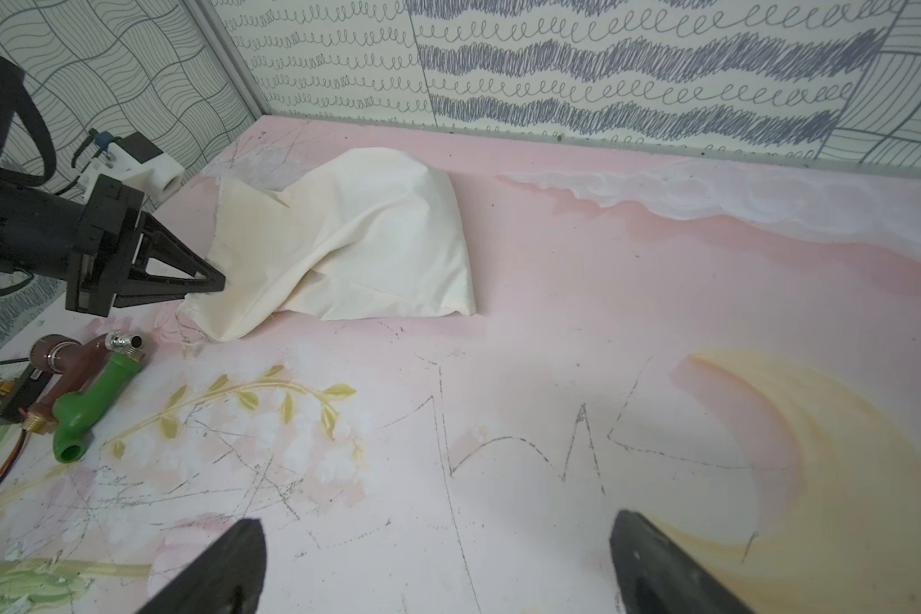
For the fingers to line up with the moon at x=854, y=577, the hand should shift 8.0 in right.
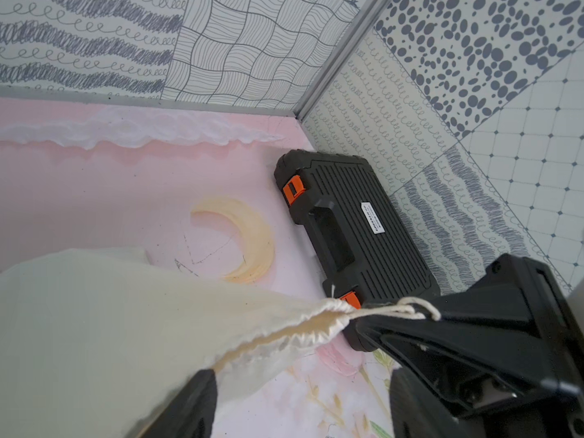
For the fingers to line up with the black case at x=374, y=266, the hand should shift 5.2 in right.
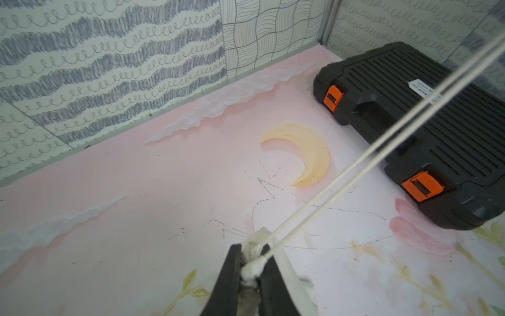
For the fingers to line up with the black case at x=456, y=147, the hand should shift 13.7 in right.
